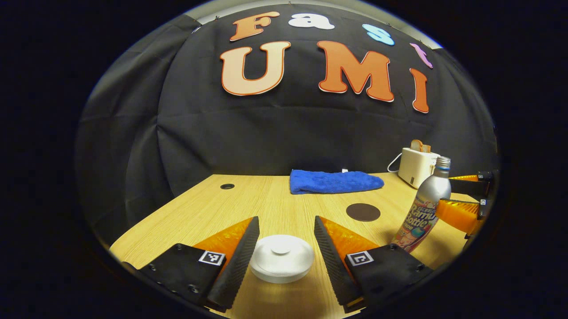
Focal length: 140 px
The depth gap between the white lid located at (281, 257) and the farther table located at (213, 208) is 0.213 m.
Pixel (403, 145) lies at roughly 0.519 m from the camera.
Weighing pixel (187, 223) against pixel (307, 114) for camera distance, the nearer is pixel (187, 223).
